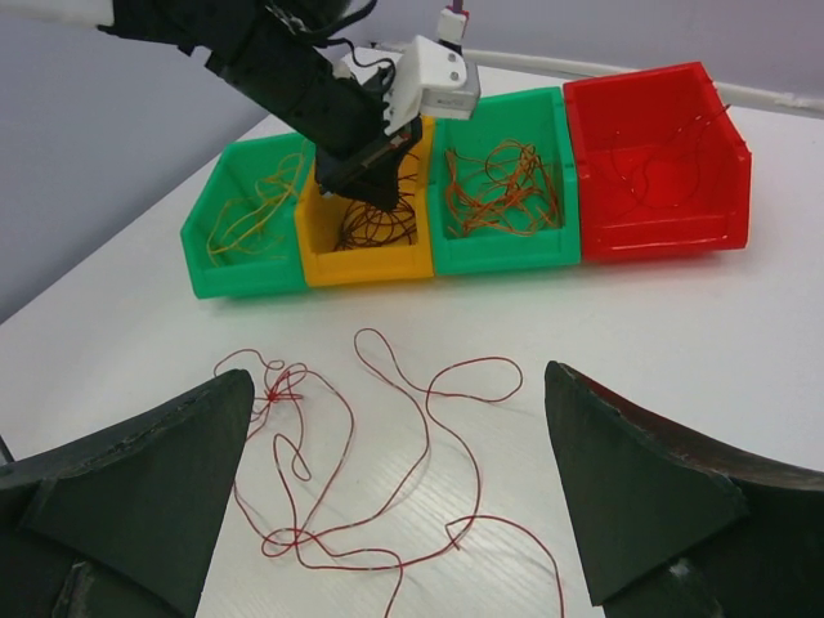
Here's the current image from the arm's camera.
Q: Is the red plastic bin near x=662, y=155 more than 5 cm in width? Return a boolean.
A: true
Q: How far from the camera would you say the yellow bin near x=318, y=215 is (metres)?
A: 0.474 m
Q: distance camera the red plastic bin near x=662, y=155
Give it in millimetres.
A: 484 mm
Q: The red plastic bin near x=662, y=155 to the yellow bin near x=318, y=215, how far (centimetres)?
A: 33.3 cm
